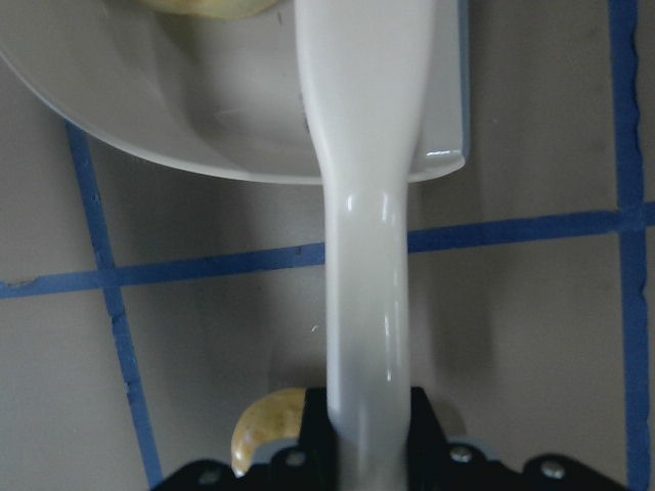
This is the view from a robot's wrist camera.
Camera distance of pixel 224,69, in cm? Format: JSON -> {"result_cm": 20}
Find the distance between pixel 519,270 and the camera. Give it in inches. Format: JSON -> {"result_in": 8}
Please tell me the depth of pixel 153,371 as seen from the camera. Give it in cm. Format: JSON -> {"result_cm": 25}
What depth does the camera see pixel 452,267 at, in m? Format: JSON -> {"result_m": 0.21}
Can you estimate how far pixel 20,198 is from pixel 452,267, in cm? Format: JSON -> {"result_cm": 22}
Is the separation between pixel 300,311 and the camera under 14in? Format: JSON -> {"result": true}
